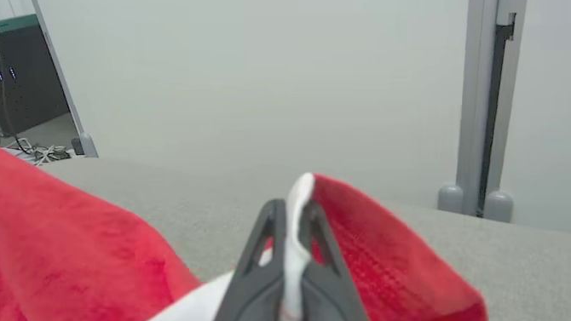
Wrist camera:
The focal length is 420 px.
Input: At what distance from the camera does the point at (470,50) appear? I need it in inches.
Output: 23.0in, roughly.
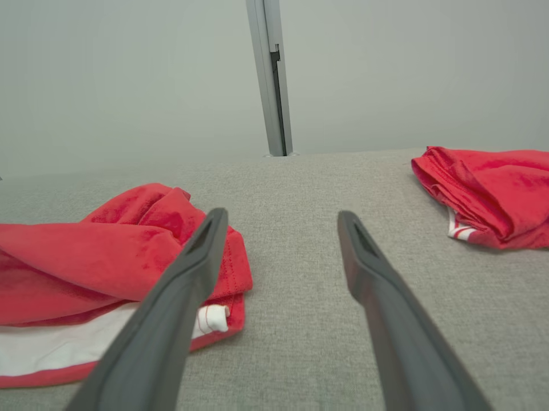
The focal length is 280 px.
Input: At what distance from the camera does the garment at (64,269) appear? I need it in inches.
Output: 7.4in, roughly.
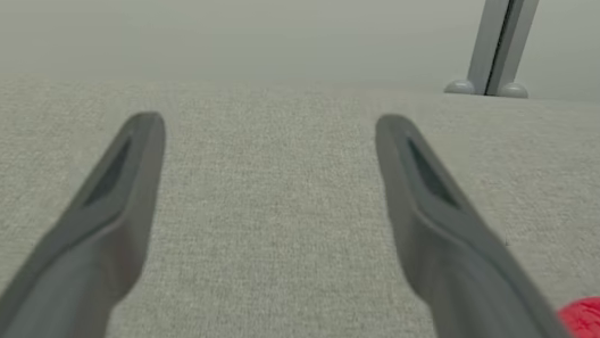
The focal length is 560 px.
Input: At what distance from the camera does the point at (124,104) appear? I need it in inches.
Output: 15.9in, roughly.
